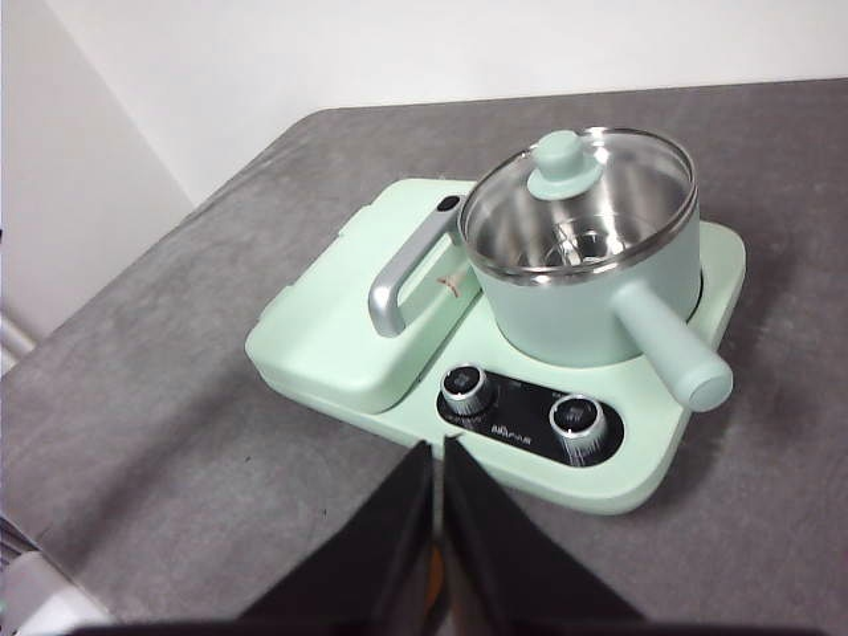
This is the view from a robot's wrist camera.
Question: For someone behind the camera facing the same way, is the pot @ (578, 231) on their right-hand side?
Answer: Yes.

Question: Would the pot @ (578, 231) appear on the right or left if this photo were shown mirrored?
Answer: Left.

